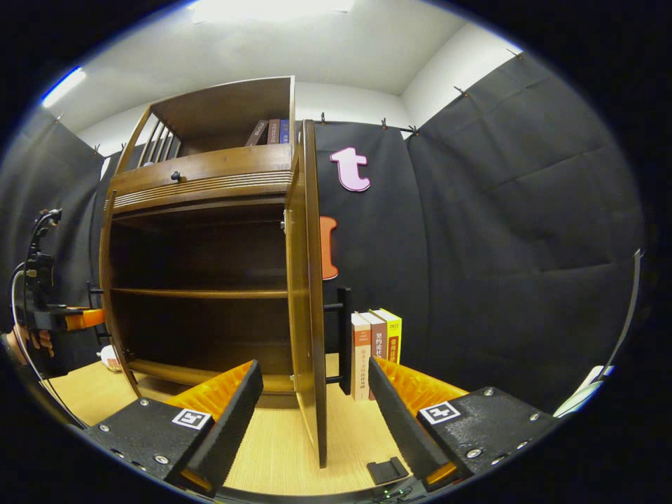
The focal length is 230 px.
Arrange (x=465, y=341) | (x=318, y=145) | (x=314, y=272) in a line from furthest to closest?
(x=318, y=145) → (x=465, y=341) → (x=314, y=272)

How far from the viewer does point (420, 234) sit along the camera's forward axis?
1078 millimetres

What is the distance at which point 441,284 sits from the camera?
1005 mm

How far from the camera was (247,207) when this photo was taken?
498mm

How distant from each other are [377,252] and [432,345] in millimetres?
614

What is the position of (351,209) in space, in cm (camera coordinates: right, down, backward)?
(7.4, -22.8, -104.3)

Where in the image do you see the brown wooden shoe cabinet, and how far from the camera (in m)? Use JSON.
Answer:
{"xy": [197, 182], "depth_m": 0.442}

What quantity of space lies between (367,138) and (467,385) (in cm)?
156.4

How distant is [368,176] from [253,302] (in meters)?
0.872

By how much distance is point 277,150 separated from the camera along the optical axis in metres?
0.488

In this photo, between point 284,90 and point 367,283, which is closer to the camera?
point 284,90

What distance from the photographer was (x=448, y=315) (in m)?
0.936

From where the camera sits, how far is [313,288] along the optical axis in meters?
0.174

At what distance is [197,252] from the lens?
2.383 feet

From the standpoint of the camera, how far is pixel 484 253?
81.0cm

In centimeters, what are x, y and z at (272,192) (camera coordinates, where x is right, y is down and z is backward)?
(-13.9, -15.1, -46.8)

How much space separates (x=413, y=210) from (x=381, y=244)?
0.282m

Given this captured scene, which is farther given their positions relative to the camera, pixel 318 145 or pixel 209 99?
pixel 318 145
